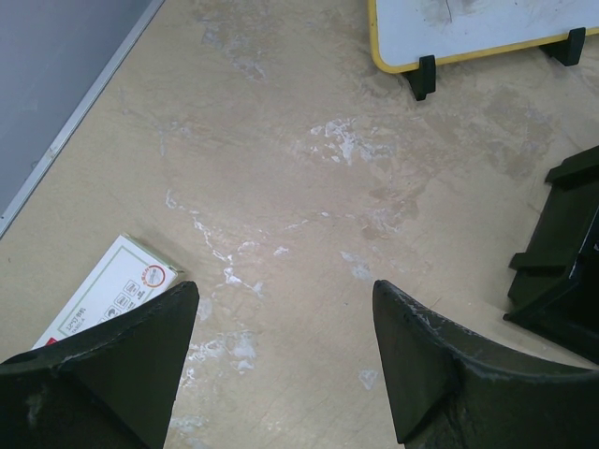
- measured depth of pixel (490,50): 32.6 centimeters
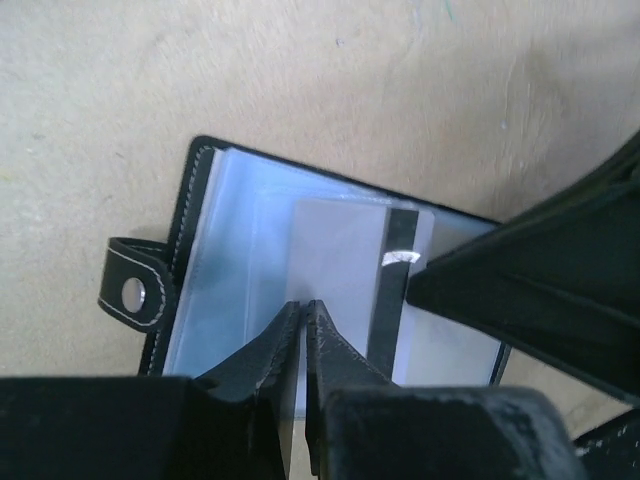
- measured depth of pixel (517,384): 19.7 centimeters
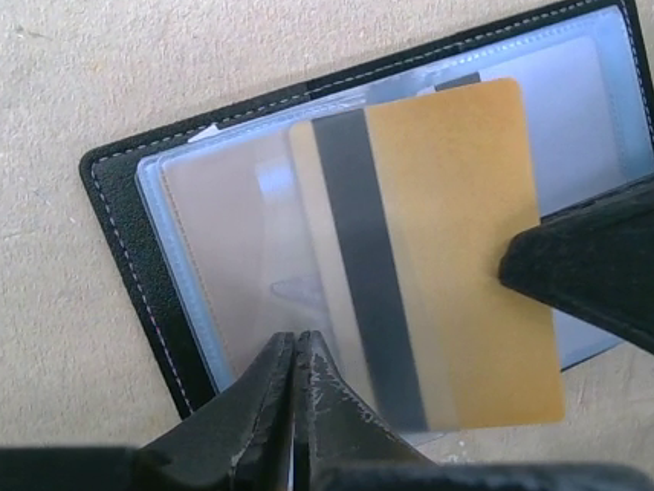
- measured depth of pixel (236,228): 14.5 centimeters
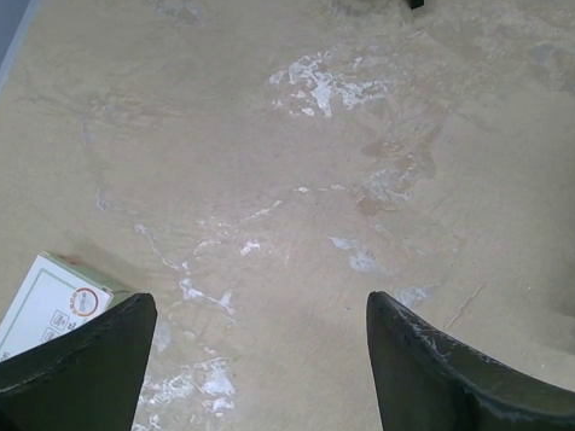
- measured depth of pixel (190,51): 33.0 centimeters
